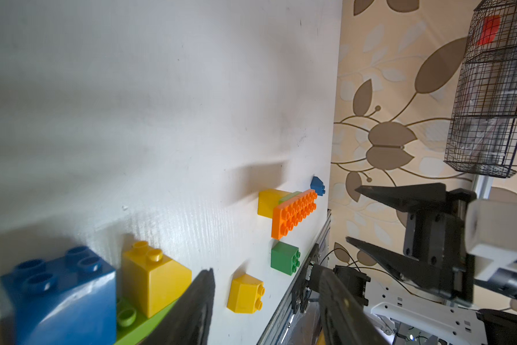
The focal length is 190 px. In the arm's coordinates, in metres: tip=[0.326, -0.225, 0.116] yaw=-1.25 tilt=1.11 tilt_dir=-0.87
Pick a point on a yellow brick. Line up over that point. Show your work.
Yellow brick: pixel (157, 279)
Going straight down, the gripper lands at: (149, 236)
Offset right in the picture: about -0.015 m, ignoring height (the point only appears right of the landing spot because of the viewpoint)
Offset up in the picture: about -0.012 m
Picture right, in the arm's axes = (cos(yaw), sin(yaw)) = (cos(-1.25), sin(-1.25)) = (0.315, -0.949)
Picture up, in the arm's axes = (-sin(yaw), cos(yaw)) = (0.949, 0.315)
Move = offset right * picture right + offset up * picture up = -0.015 * (0.315, -0.949) + (-0.012) * (0.949, 0.315) = (-0.016, 0.010) m
Target = tip + move = (0.326, -0.225) + (-0.016, 0.010) = (0.310, -0.215) m
Distance to move = sqrt((-0.016)^2 + 0.010^2) = 0.019 m
Already lined up (within 0.02 m)? 0.019 < 0.02, so yes
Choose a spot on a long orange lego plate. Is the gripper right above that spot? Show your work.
Long orange lego plate: pixel (292, 211)
Going straight down, the gripper lands at: (149, 236)
Offset right in the picture: about 0.121 m
Offset up in the picture: about -0.009 m, ignoring height (the point only appears above the landing spot because of the viewpoint)
Picture right, in the arm's axes = (cos(yaw), sin(yaw)) = (cos(-1.25), sin(-1.25)) = (0.315, -0.949)
Picture up, in the arm's axes = (-sin(yaw), cos(yaw)) = (0.949, 0.315)
Move = offset right * picture right + offset up * picture up = 0.121 * (0.315, -0.949) + (-0.009) * (0.949, 0.315) = (0.030, -0.118) m
Target = tip + move = (0.326, -0.225) + (0.030, -0.118) = (0.356, -0.343) m
Distance to move = sqrt(0.030^2 + (-0.118)^2) = 0.122 m
Lined up (within 0.02 m)? 0.122 >= 0.02, so no
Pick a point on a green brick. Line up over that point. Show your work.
Green brick: pixel (284, 259)
Going straight down, the gripper lands at: (149, 236)
Offset right in the picture: about 0.199 m
Offset up in the picture: about -0.116 m
Picture right, in the arm's axes = (cos(yaw), sin(yaw)) = (cos(-1.25), sin(-1.25)) = (0.315, -0.949)
Picture up, in the arm's axes = (-sin(yaw), cos(yaw)) = (0.949, 0.315)
Move = offset right * picture right + offset up * picture up = 0.199 * (0.315, -0.949) + (-0.116) * (0.949, 0.315) = (-0.047, -0.225) m
Target = tip + move = (0.326, -0.225) + (-0.047, -0.225) = (0.279, -0.450) m
Distance to move = sqrt((-0.047)^2 + (-0.225)^2) = 0.230 m
Already lined up (within 0.02 m)? 0.230 >= 0.02, so no
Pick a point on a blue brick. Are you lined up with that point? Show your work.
Blue brick: pixel (58, 300)
Going straight down, the gripper lands at: (149, 236)
Offset right in the picture: about -0.054 m
Offset up in the picture: about 0.004 m
Picture right, in the arm's axes = (cos(yaw), sin(yaw)) = (cos(-1.25), sin(-1.25)) = (0.315, -0.949)
Picture up, in the arm's axes = (-sin(yaw), cos(yaw)) = (0.949, 0.315)
Move = offset right * picture right + offset up * picture up = -0.054 * (0.315, -0.949) + 0.004 * (0.949, 0.315) = (-0.013, 0.053) m
Target = tip + move = (0.326, -0.225) + (-0.013, 0.053) = (0.313, -0.172) m
Distance to move = sqrt((-0.013)^2 + 0.053^2) = 0.055 m
Lined up (within 0.02 m)? 0.055 >= 0.02, so no
